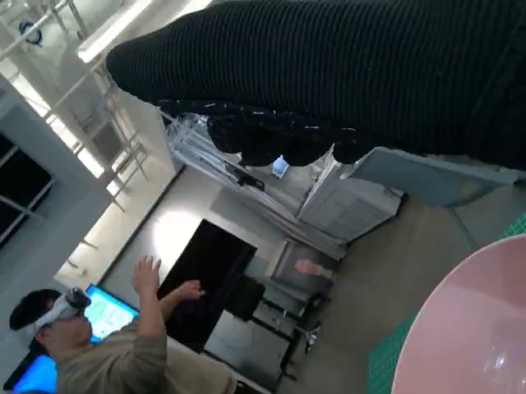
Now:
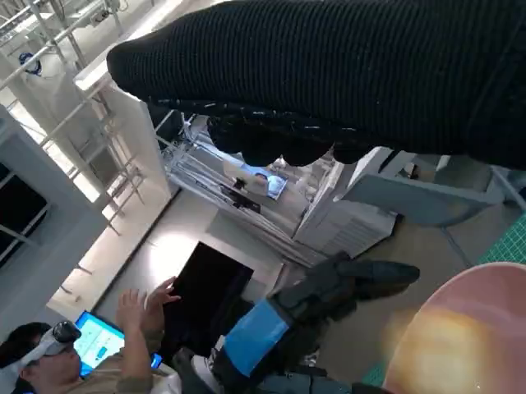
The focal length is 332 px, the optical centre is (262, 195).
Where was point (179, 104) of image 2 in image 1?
on the gripper
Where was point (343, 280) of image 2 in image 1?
moved
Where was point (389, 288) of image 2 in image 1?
moved
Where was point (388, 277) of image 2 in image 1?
moved
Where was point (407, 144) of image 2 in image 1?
on the gripper
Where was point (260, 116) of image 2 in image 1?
on the gripper
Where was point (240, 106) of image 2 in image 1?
on the gripper
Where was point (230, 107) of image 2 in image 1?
on the gripper
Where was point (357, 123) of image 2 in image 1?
on the gripper
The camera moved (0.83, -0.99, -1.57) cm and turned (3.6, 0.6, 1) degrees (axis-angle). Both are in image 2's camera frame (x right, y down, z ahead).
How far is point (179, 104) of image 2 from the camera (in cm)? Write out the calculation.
Match in image 1: it moves with the camera, so can't triangulate
Estimated depth: about 9.0 cm
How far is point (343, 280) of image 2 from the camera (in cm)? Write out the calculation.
Match in image 1: it moved, so can't triangulate
Estimated depth: about 21.4 cm
